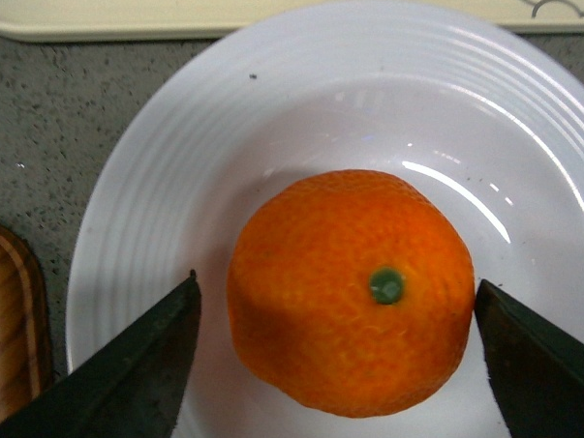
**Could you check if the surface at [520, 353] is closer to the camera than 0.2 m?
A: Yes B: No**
A

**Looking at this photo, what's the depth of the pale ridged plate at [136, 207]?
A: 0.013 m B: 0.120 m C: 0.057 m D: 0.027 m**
B

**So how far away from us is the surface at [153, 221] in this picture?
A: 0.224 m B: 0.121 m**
B

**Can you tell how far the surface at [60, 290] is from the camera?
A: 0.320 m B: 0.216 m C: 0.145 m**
C

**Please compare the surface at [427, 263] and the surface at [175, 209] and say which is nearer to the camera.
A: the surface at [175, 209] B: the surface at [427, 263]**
B

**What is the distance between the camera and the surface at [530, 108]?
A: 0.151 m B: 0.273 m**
A

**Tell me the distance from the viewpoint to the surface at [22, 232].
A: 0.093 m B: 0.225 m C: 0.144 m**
C

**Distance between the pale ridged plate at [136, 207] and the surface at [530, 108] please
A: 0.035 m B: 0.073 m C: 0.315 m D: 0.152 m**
D

